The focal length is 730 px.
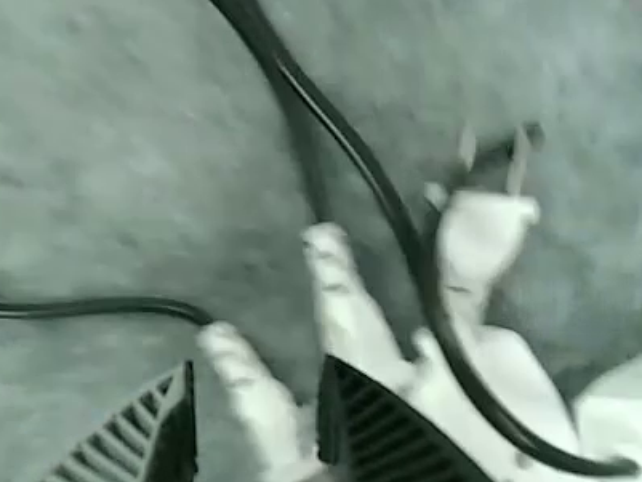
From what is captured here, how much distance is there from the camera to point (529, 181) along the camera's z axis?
0.573 feet

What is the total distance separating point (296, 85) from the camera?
0.522 ft

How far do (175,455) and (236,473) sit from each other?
0.055 m

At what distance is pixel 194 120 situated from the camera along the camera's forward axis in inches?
6.25

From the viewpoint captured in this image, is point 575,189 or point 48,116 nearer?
point 48,116

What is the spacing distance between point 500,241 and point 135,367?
83 millimetres

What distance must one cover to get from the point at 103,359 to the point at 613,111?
0.130m

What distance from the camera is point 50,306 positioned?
5.88 inches

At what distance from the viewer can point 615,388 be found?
16.4cm

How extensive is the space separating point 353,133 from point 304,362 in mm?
52

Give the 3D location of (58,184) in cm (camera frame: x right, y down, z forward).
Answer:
(-5.6, -1.2, 15.2)

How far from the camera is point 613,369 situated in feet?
0.590

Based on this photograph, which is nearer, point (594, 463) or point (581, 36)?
point (594, 463)

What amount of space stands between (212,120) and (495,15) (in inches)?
2.79

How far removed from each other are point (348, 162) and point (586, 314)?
0.067 metres

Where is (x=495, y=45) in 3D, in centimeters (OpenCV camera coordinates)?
(4.0, -4.5, 17.4)

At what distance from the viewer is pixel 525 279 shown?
174 mm

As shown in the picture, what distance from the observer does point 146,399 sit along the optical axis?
110 mm

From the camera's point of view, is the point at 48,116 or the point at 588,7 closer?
the point at 48,116

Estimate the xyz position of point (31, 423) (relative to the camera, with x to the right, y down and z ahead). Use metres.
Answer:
(-0.061, 0.038, 0.149)

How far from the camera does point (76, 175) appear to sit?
0.153 meters
